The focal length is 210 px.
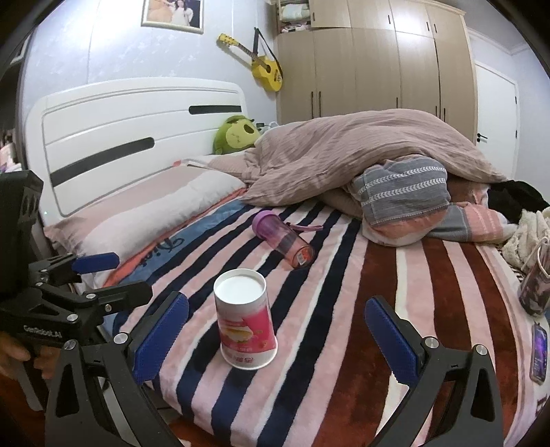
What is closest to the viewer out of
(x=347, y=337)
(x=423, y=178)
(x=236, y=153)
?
(x=347, y=337)

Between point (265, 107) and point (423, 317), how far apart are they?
2.148 meters

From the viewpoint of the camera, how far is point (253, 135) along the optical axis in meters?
1.268

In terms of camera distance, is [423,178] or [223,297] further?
[423,178]

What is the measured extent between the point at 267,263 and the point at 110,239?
1.180 ft

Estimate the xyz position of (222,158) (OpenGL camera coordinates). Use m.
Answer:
(-0.243, 0.355, -0.929)

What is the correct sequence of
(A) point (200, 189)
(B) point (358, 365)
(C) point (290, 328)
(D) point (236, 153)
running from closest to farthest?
(B) point (358, 365)
(C) point (290, 328)
(A) point (200, 189)
(D) point (236, 153)

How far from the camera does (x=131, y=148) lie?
2.368ft

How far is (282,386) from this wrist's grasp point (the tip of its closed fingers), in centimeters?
18.3

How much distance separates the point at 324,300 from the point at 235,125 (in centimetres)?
120.5

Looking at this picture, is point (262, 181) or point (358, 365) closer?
point (358, 365)

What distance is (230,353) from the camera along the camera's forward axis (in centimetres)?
23.6

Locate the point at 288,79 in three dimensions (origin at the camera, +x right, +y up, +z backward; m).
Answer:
(0.150, 1.638, -1.803)

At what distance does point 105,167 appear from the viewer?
2.055 feet

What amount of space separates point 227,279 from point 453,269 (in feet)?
1.590

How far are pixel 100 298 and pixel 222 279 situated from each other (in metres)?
0.140

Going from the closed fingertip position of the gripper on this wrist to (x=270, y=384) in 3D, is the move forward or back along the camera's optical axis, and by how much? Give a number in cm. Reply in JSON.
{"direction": "forward", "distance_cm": 9.3}

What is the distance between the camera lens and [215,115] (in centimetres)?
115.6

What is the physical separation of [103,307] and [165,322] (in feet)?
0.180

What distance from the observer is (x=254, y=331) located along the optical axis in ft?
0.708

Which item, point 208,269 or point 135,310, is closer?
point 135,310

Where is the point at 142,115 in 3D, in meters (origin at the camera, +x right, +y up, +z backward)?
(-0.610, 0.550, -0.726)

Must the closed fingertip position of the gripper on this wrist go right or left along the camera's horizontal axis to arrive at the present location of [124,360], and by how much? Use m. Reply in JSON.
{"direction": "left", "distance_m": 0.057}

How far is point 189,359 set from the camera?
25.2cm

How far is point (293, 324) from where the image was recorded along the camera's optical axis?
1.006ft

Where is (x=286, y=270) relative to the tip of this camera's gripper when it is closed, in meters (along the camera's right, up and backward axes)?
(0.024, -0.037, -0.289)

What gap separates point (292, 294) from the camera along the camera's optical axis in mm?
363
